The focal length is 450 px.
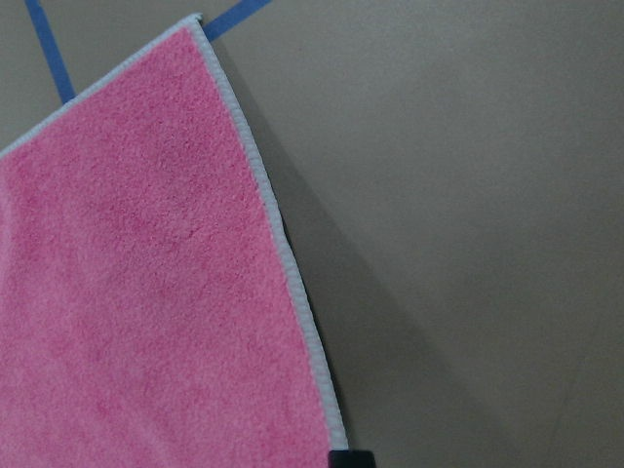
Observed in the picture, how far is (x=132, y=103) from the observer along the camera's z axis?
246 millimetres

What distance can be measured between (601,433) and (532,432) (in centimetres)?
2.4

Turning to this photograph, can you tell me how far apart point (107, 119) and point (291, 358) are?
0.165 meters

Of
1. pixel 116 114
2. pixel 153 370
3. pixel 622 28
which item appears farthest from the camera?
pixel 116 114

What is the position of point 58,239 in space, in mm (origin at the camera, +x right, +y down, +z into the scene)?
(-143, 4, 253)

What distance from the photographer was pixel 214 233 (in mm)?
224

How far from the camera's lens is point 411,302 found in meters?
0.198

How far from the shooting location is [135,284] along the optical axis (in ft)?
0.771

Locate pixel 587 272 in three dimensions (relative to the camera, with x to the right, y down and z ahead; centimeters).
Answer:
(11.0, 1.6, 18.0)

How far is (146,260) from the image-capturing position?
234 mm

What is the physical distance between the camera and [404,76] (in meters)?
0.207

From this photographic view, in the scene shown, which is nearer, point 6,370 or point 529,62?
point 529,62

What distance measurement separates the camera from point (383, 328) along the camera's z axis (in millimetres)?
201

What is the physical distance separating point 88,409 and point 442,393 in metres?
0.183

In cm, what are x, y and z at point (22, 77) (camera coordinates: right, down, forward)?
(-17.7, -9.5, 27.3)

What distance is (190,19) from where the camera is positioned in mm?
240

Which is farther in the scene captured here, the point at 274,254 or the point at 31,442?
the point at 31,442

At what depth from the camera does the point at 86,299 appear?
0.243 m

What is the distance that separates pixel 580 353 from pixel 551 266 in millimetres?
36

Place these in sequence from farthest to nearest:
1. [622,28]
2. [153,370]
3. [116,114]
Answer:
[116,114] → [153,370] → [622,28]

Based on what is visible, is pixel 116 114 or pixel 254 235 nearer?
pixel 254 235

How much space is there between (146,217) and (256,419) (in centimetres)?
11.6

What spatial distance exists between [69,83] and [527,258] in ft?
0.860
